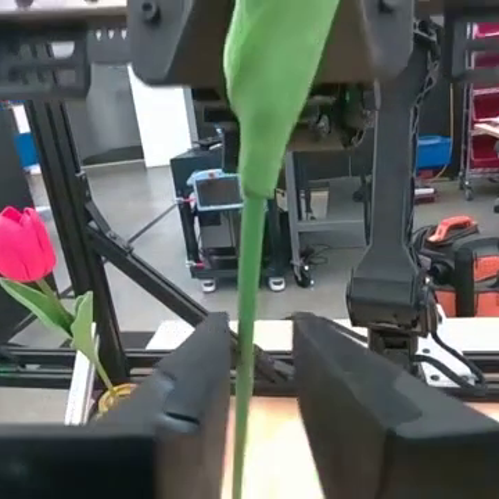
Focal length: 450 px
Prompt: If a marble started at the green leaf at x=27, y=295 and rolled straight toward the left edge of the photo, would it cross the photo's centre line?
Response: No

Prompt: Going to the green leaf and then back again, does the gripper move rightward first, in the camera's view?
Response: No

